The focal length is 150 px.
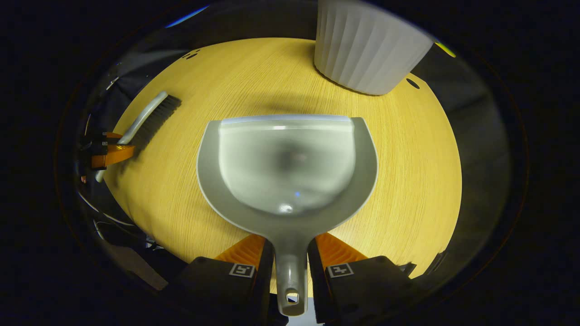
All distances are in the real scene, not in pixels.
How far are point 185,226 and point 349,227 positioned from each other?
8.90 inches

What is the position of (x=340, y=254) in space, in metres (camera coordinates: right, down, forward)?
(0.038, 0.075, 0.086)

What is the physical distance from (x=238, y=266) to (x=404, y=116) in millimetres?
352

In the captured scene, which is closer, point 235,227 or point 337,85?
point 235,227

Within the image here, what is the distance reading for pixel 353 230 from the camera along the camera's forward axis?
156 mm

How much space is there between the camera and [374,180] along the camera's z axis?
13.2 centimetres

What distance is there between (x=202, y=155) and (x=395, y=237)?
0.288m

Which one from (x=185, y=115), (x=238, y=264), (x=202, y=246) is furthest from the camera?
(x=185, y=115)

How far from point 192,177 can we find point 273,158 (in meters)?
0.125

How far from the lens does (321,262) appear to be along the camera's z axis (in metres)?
0.079

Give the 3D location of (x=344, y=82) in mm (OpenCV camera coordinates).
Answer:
(97, -173, 209)

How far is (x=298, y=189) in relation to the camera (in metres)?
0.161

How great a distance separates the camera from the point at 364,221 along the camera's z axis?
159 mm

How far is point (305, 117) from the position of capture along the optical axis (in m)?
0.163

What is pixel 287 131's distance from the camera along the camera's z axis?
17.0cm

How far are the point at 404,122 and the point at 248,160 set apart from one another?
28.8cm

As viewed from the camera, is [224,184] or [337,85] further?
[337,85]

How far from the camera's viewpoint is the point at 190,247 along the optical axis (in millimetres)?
141

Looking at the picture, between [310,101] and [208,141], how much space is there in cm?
16.7

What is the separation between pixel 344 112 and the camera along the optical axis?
0.206m

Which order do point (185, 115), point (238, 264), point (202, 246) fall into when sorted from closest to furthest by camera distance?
1. point (238, 264)
2. point (202, 246)
3. point (185, 115)

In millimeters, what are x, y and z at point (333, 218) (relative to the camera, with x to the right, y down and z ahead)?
(43, 59, 134)
